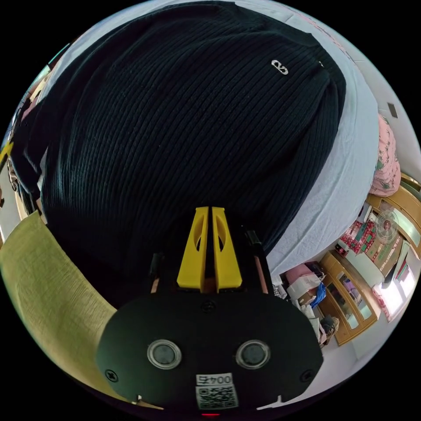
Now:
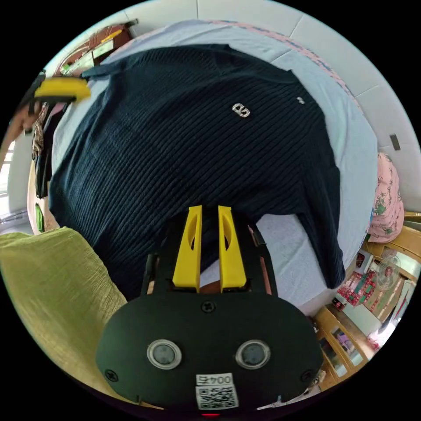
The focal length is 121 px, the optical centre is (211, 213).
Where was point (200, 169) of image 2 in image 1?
[246, 119]
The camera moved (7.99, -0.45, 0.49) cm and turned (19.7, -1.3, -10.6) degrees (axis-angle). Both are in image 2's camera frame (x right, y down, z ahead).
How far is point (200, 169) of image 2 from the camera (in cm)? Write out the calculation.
In image 1: (246, 119)
Lens distortion: too large to triangulate
Estimated depth ≈ 15.1 cm
